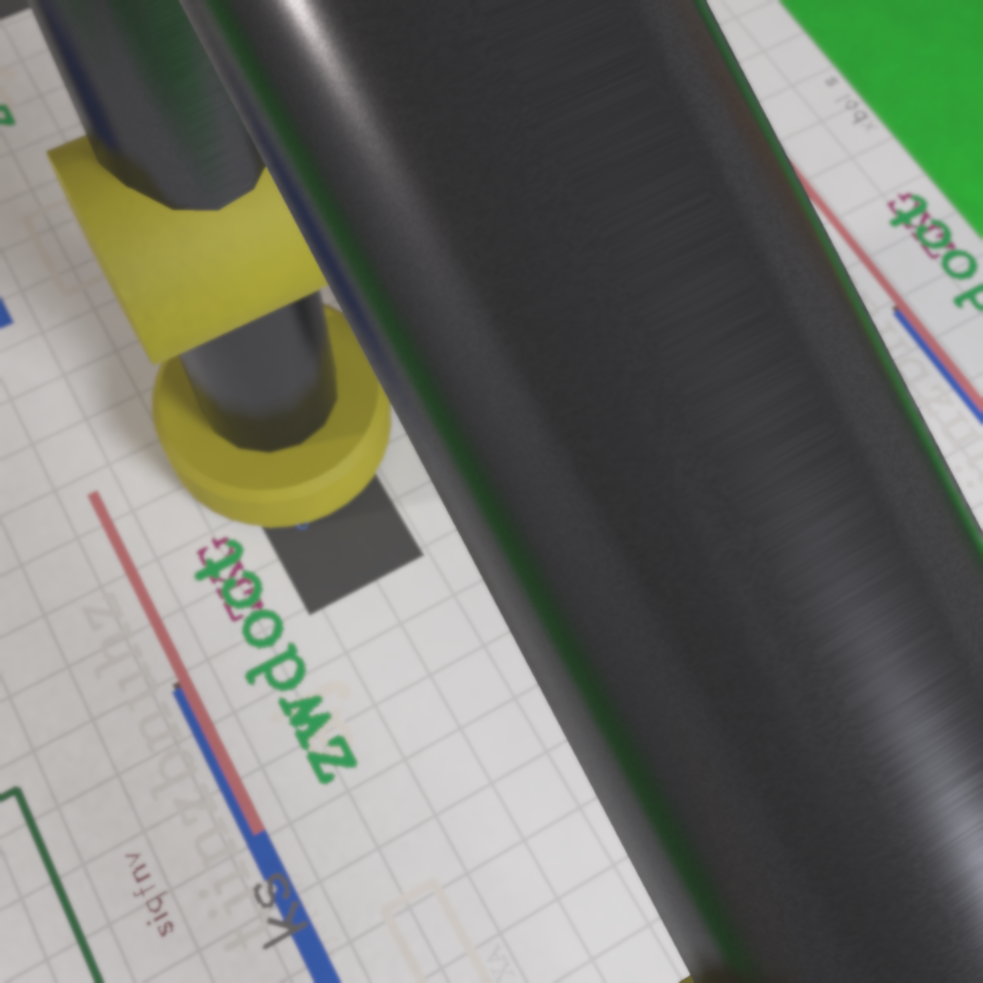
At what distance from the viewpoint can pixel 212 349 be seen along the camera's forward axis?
489 mm

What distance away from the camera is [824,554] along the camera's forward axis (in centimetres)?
14.7

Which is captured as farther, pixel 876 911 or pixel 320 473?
pixel 320 473

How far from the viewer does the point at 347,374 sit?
1.910ft

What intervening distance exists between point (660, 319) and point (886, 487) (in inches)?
1.27

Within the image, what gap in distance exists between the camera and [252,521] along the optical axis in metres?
0.582

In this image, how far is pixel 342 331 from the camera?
591 millimetres

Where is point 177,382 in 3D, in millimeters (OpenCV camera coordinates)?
(-136, -47, 579)

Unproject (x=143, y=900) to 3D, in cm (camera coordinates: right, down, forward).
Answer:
(-13.7, 16.1, 52.6)

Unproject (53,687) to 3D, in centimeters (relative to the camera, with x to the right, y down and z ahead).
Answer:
(-18.3, 8.2, 56.0)

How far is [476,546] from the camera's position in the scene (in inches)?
6.52

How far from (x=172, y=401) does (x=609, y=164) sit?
1.493 ft

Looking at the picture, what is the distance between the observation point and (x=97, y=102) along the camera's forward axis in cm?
38.8

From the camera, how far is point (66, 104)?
0.683 metres

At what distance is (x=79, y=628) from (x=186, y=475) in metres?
0.080

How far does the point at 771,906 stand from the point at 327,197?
0.316 feet

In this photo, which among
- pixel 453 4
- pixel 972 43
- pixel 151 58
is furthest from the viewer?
pixel 972 43

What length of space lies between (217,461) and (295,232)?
0.158 meters

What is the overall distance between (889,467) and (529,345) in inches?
1.71

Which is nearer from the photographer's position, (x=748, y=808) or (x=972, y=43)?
(x=748, y=808)

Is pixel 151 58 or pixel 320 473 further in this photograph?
pixel 320 473

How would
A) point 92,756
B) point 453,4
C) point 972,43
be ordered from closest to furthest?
point 453,4
point 92,756
point 972,43

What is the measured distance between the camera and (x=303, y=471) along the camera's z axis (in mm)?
563
